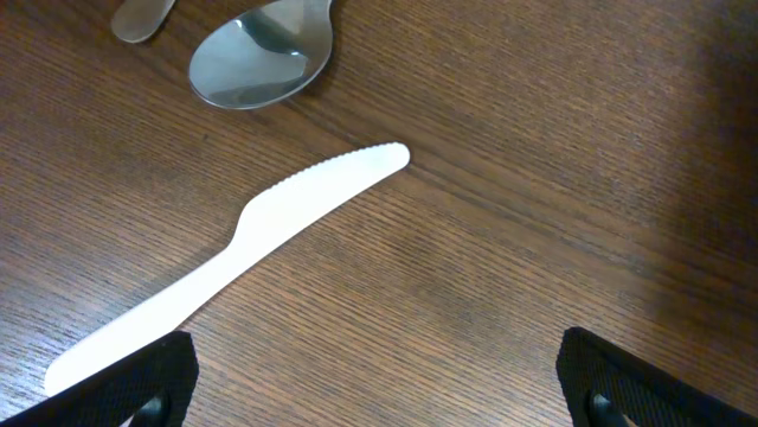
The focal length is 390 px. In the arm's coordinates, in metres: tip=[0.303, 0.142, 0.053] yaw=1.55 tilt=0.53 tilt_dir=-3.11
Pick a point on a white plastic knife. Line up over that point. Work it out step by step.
White plastic knife: pixel (301, 199)
Spot straight below the gripper: (382, 307)
Gap right in the picture ≈ -0.035 m
Gap up in the picture ≈ 0.044 m
Picture right, in the arm's axes = (cos(yaw), sin(yaw)) = (cos(1.55), sin(1.55)) = (0.021, 1.000)
Picture up, in the arm's axes = (-sin(yaw), cos(yaw)) = (-1.000, 0.021)
Move = gap right · picture right + gap up · picture up = -0.035 · (0.021, 1.000) + 0.044 · (-1.000, 0.021) = (-0.045, -0.034) m
Goal = tip + move = (0.303, 0.142) + (-0.045, -0.034) = (0.258, 0.108) m
Length of the move = √((-0.045)² + (-0.034)²) = 0.056 m
Lined up before the move (within 0.02 m)? 0.056 ≥ 0.02, so no
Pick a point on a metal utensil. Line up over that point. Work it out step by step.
Metal utensil: pixel (130, 24)
Spot straight below the gripper: (382, 307)
Gap right in the picture ≈ -0.114 m
Gap up in the picture ≈ 0.121 m
Picture right, in the arm's axes = (cos(yaw), sin(yaw)) = (cos(1.55), sin(1.55)) = (0.021, 1.000)
Picture up, in the arm's axes = (-sin(yaw), cos(yaw)) = (-1.000, 0.021)
Move = gap right · picture right + gap up · picture up = -0.114 · (0.021, 1.000) + 0.121 · (-1.000, 0.021) = (-0.123, -0.111) m
Goal = tip + move = (0.303, 0.142) + (-0.123, -0.111) = (0.180, 0.031) m
Length of the move = √((-0.123)² + (-0.111)²) = 0.166 m
Lined up before the move (within 0.02 m)? 0.166 ≥ 0.02, so no
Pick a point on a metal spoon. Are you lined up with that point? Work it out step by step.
Metal spoon: pixel (262, 57)
Spot straight below the gripper: (382, 307)
Gap right in the picture ≈ -0.049 m
Gap up in the picture ≈ 0.098 m
Picture right, in the arm's axes = (cos(yaw), sin(yaw)) = (cos(1.55), sin(1.55)) = (0.021, 1.000)
Picture up, in the arm's axes = (-sin(yaw), cos(yaw)) = (-1.000, 0.021)
Move = gap right · picture right + gap up · picture up = -0.049 · (0.021, 1.000) + 0.098 · (-1.000, 0.021) = (-0.099, -0.047) m
Goal = tip + move = (0.303, 0.142) + (-0.099, -0.047) = (0.204, 0.095) m
Length of the move = √((-0.099)² + (-0.047)²) = 0.110 m
Lined up (within 0.02 m)? 0.110 ≥ 0.02, so no
